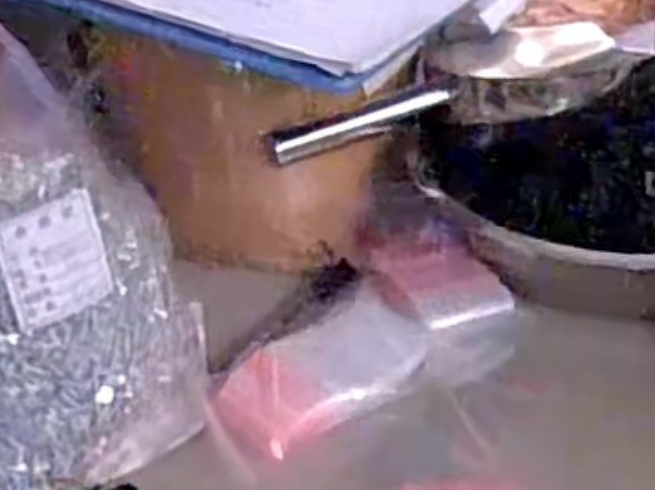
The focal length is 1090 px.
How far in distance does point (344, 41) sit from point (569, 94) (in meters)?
0.158

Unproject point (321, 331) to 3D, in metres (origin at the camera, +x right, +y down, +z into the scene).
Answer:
(-0.003, 0.045, 0.577)

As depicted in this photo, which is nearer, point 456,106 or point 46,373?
point 46,373

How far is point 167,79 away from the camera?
607mm

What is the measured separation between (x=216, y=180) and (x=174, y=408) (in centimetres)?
13.7

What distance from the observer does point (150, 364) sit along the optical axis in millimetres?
524

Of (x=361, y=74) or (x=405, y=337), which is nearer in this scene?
(x=361, y=74)

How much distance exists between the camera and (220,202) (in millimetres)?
622

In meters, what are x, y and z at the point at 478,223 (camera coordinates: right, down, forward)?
(0.087, -0.012, 0.626)

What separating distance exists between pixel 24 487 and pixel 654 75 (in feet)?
1.283

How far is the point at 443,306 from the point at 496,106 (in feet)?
0.396

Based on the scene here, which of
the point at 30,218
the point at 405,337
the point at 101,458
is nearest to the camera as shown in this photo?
the point at 30,218

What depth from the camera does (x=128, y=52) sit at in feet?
1.990

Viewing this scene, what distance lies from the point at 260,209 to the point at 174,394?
0.420 feet

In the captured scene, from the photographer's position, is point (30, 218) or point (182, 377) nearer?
point (30, 218)

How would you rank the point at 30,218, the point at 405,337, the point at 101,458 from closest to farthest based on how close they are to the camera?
the point at 30,218
the point at 101,458
the point at 405,337

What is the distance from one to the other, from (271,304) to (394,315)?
0.081m

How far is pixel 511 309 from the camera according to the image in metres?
0.585

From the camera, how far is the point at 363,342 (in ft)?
1.873

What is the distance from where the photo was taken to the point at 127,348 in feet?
1.650

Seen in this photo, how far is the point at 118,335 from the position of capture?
1.627 ft

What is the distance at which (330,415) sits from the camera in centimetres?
53.8

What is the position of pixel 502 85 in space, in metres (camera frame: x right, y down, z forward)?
(0.100, -0.092, 0.615)
